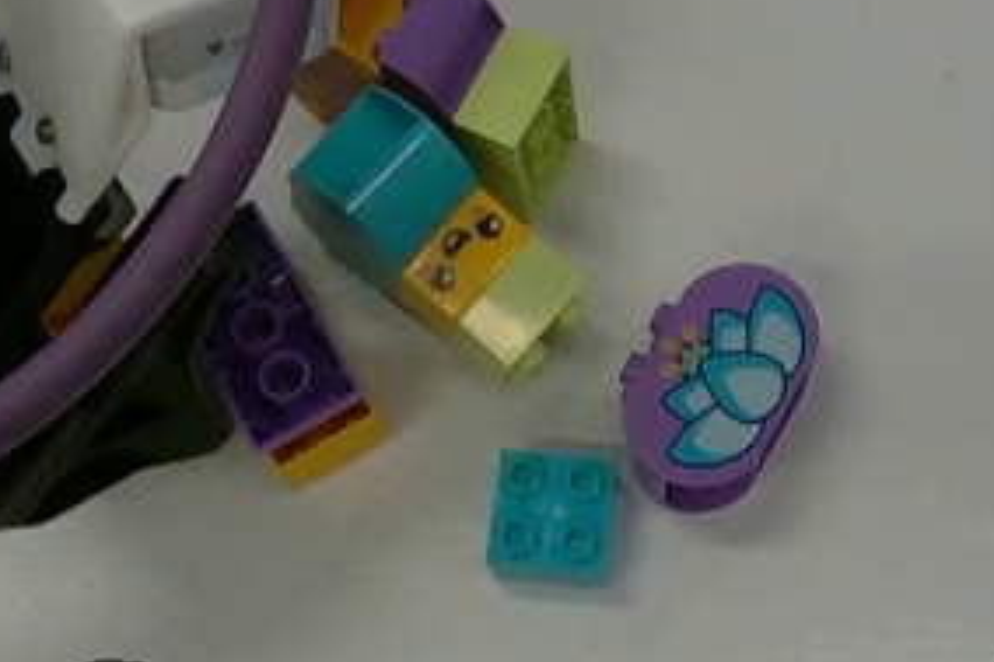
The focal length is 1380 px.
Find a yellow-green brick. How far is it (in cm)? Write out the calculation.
Position in the image: (519, 117)
Endpoints: (484, 186), (564, 47)
Size in the image = √((564 − 484)² + (186 − 47)²) = 160 px
Real size ≈ 4.3 cm
Distance = focal length × real size ÷ size in the image = 1380 × 4.3 ÷ 160 = 37.1 cm
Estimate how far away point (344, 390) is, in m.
0.357
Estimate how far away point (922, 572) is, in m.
0.369
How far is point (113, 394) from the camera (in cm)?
30.1
